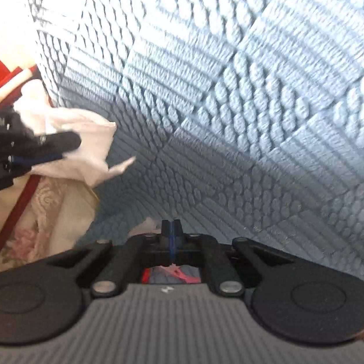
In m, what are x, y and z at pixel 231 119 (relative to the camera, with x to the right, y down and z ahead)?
(0.030, -0.037, 0.124)

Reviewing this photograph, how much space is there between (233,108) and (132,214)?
169 millimetres

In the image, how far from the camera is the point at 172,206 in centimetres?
20.7

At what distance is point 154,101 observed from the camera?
0.461 ft

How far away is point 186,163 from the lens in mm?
167

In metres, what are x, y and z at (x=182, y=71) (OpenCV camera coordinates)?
(0.001, -0.065, 0.116)

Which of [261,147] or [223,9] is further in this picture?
[261,147]

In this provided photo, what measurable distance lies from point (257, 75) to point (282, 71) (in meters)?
0.014

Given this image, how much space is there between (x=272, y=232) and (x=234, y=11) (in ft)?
0.535

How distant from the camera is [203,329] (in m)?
0.043

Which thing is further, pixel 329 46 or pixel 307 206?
pixel 307 206

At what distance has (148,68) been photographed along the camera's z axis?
0.406ft

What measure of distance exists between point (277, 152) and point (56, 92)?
0.195 metres

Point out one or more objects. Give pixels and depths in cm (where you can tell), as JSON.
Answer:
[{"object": "floral lace fabric", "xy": [49, 203]}, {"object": "white cloth", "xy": [90, 145], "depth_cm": 17.0}, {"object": "small pale scrap", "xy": [147, 224], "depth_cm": 23.4}]

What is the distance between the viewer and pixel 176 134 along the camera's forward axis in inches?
5.99

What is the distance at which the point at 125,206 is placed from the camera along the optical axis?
0.778 ft

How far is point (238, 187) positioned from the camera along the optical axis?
0.159m

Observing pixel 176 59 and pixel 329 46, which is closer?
pixel 329 46
